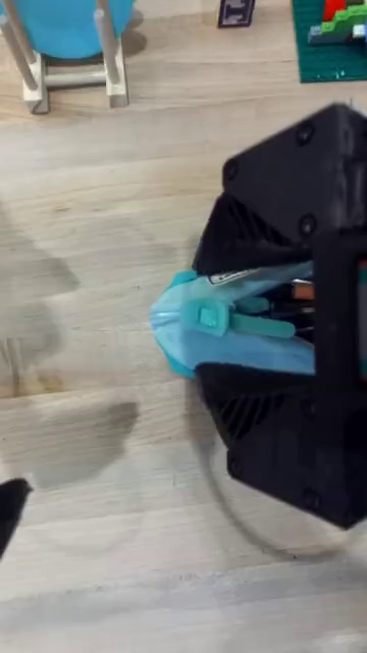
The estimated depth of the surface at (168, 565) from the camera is 26.3 centimeters.
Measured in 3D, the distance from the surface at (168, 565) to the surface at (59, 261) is 23.9 centimeters.
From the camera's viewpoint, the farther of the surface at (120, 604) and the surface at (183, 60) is the surface at (183, 60).
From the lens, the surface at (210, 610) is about 25.8 centimeters away.
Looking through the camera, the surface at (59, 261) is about 29.7 centimeters away.
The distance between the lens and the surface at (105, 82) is 31.7 centimeters.
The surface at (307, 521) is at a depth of 26.7 centimeters.
